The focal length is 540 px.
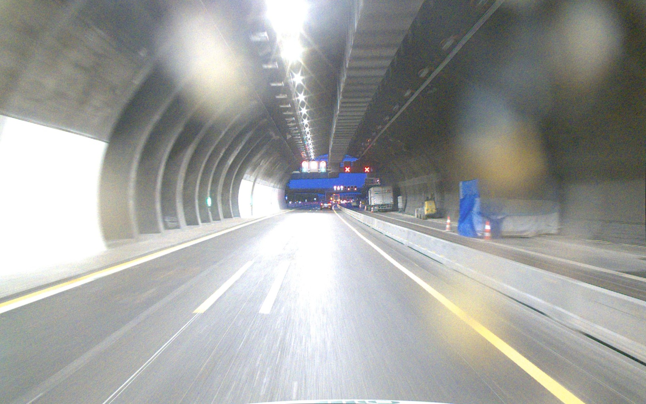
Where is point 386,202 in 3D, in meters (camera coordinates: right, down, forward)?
(7.61, 0.47, 70.96)

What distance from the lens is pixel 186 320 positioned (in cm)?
689

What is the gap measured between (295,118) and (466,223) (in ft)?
56.1

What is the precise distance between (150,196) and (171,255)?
758 cm

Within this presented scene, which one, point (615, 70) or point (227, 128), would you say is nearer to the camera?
point (615, 70)

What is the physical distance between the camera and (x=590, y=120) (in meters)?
19.4

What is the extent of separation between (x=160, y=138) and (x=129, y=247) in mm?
6728

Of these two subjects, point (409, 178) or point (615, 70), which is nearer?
point (615, 70)

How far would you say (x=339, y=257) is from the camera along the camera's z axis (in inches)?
583

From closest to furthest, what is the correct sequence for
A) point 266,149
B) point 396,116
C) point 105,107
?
point 105,107, point 396,116, point 266,149

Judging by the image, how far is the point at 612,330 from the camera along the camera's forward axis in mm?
5784

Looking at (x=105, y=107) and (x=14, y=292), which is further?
(x=105, y=107)

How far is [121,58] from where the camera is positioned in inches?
538

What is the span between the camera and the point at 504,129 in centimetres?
2689

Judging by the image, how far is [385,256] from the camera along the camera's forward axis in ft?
49.3

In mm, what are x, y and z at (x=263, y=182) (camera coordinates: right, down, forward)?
(-6940, -1649, 58476)

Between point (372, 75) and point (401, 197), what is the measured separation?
145 ft

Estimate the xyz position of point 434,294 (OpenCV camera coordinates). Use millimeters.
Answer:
(1734, 1490, 8902)

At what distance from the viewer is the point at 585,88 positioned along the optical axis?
18.4 metres

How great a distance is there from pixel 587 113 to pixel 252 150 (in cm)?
2833

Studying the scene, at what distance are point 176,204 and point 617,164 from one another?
17987 mm

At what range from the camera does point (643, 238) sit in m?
17.3

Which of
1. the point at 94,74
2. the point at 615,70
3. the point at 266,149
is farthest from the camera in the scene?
the point at 266,149
